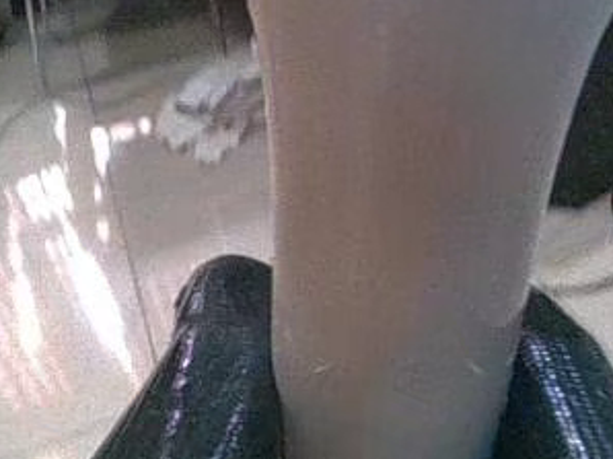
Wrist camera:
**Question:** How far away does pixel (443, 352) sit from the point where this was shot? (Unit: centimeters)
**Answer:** Around 6 centimeters.

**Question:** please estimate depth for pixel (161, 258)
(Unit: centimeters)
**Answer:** Roughly 124 centimeters from the viewpoint.

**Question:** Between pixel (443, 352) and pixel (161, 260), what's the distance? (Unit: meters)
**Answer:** Around 1.20 meters, point to point.

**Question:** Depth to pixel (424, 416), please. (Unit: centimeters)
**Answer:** Its depth is about 7 centimeters.

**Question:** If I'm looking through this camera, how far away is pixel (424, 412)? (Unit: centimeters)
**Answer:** The camera is 7 centimeters from pixel (424, 412).

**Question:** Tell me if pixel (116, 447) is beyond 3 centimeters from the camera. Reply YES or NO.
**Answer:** YES

